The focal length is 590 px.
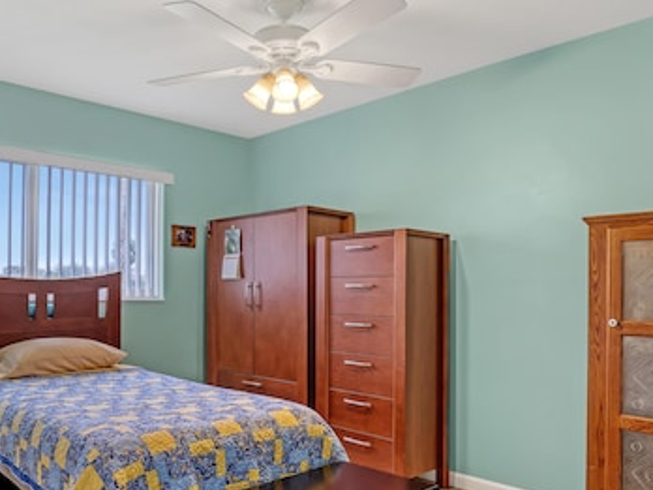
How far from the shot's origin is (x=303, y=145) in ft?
16.0

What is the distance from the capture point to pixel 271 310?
4.26 m

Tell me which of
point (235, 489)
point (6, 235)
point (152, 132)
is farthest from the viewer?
point (152, 132)

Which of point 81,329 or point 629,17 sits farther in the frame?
point 81,329

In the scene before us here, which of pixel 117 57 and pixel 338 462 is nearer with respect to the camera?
pixel 338 462

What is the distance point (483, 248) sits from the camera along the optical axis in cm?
375

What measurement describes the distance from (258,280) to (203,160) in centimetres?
127

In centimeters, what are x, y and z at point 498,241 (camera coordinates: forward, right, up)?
(368, 101, 1)

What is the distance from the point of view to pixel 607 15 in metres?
3.17

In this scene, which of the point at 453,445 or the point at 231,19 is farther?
the point at 453,445

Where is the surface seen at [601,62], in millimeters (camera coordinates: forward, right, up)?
(3353, 1421, 937)

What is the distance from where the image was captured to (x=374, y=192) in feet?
14.3

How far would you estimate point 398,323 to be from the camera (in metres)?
3.51

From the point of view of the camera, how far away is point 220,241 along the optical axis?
15.5ft

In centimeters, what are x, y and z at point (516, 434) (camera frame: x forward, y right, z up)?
(349, 110, -111)

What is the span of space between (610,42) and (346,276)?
6.24 feet

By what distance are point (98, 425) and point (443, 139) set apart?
2.79 metres

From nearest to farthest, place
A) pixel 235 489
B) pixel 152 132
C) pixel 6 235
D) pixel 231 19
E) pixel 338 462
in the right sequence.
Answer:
pixel 235 489, pixel 338 462, pixel 231 19, pixel 6 235, pixel 152 132

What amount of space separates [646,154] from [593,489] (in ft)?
5.45

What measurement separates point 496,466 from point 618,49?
7.82 ft

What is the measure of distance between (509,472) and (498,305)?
985 mm

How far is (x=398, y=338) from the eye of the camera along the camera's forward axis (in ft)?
11.5

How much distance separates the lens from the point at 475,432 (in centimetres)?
367
